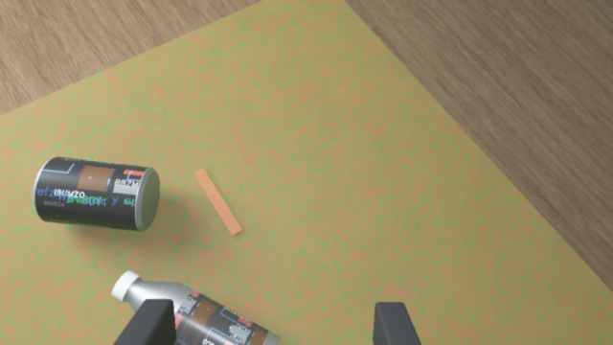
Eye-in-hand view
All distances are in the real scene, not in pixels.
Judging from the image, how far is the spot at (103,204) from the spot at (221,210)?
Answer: 133 mm
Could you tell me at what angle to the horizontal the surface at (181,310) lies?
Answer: 13°
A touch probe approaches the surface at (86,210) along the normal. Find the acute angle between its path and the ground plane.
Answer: 43°
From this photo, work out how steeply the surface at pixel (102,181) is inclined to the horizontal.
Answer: 5°
